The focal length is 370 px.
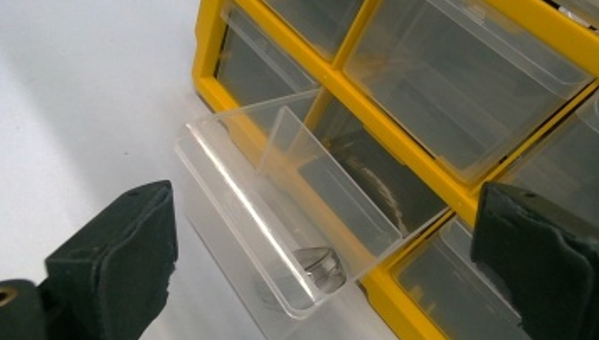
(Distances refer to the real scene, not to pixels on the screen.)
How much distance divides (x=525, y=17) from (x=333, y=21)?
0.11 m

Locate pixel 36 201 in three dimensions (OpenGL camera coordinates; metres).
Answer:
(-0.174, -0.021, -0.236)

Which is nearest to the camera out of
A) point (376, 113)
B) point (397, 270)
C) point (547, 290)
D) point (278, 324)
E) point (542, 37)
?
point (547, 290)

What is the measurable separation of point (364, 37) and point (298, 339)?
0.660 ft

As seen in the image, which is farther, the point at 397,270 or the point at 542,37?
the point at 397,270

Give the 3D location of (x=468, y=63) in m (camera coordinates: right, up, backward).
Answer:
(0.089, 0.056, -0.194)

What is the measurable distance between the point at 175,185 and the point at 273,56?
126 millimetres

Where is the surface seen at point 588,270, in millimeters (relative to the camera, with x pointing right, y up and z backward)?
(51, -18, -64)

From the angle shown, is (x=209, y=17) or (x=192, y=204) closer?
(x=192, y=204)

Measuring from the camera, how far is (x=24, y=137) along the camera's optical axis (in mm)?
264

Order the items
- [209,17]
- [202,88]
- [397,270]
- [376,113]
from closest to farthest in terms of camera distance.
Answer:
[376,113] → [397,270] → [209,17] → [202,88]

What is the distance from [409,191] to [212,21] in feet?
0.70

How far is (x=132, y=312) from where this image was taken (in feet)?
0.23

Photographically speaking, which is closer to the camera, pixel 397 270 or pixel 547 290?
pixel 547 290

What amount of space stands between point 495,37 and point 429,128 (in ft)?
0.20

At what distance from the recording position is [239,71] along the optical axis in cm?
32.4

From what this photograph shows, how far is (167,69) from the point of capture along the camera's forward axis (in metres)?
0.38

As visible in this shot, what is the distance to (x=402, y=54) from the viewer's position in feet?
0.72

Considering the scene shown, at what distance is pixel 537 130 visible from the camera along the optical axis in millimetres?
181

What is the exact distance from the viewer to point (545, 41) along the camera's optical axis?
165 millimetres

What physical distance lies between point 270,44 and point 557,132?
196 millimetres

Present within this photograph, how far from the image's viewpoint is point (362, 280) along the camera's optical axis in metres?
0.28

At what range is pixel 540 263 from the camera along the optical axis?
75mm
